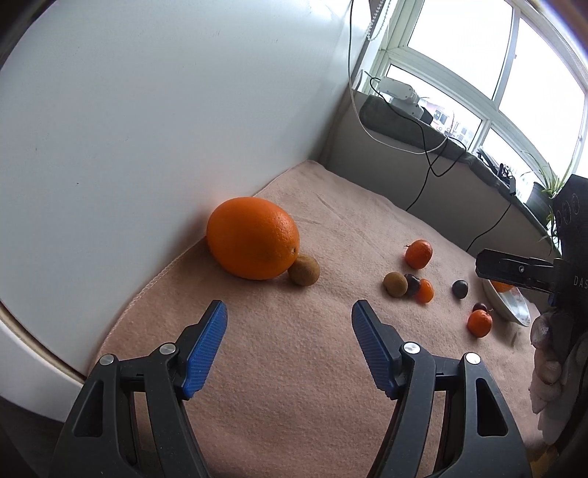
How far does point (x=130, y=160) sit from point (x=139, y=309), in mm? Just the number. 93
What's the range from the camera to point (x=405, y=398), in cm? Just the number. 4.9
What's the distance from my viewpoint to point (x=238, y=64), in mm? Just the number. 110
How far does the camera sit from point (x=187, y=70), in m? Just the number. 0.080
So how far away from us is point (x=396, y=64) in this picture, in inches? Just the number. 32.9
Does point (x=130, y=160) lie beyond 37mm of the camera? yep
